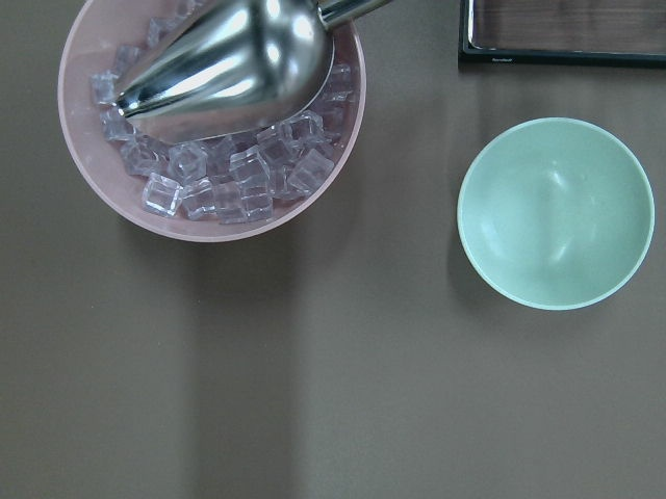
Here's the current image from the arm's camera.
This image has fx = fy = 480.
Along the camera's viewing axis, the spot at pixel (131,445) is 40.1 centimetres out.
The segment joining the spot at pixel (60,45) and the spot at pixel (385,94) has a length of 28.2 centimetres.
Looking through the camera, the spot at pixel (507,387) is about 39.1 centimetres away.
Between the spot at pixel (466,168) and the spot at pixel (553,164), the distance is 6.6 centimetres.
